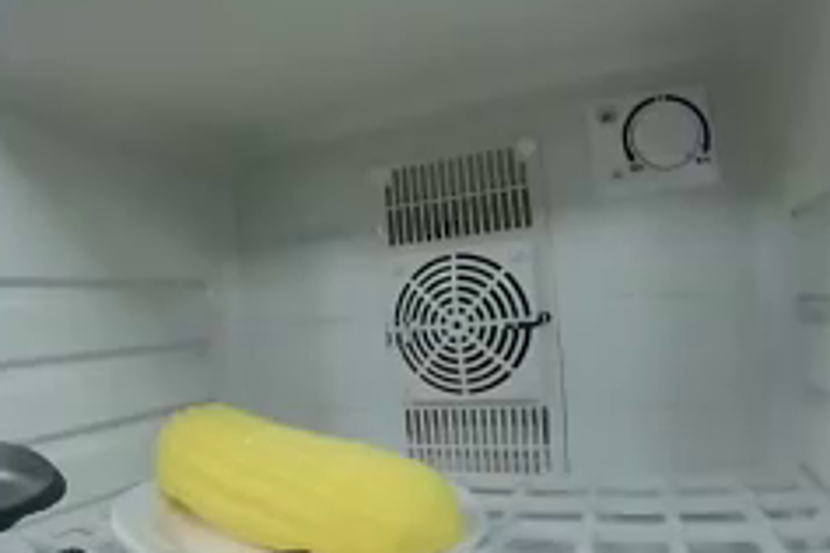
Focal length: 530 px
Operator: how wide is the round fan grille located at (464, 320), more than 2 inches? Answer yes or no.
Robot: Yes
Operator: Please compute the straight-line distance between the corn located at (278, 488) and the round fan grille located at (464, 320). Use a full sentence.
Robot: The estimated distance from the round fan grille located at (464, 320) to the corn located at (278, 488) is 6.2 inches.
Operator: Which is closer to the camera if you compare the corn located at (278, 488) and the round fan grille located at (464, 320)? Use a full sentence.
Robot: Between the corn located at (278, 488) and the round fan grille located at (464, 320), the one that comes first in depth is the corn.
